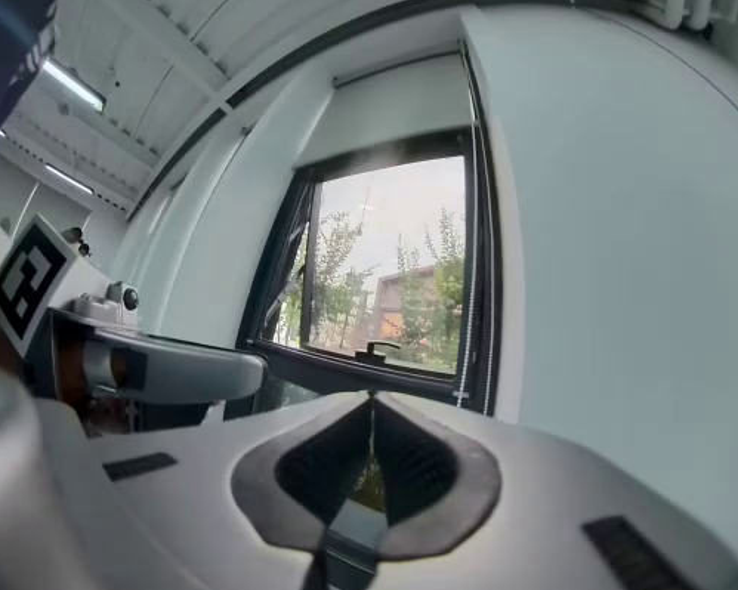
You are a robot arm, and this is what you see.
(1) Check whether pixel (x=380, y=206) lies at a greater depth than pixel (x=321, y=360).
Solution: Yes.
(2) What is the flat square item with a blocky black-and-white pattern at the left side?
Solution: A fiducial marker
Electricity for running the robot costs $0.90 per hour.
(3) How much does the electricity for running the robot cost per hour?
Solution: The electricity costs $0.90 per hour.
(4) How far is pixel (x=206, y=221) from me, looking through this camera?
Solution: 58 centimeters.
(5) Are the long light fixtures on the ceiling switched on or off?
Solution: Switched on
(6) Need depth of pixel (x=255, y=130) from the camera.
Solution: 68 centimeters.
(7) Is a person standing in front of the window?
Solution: No
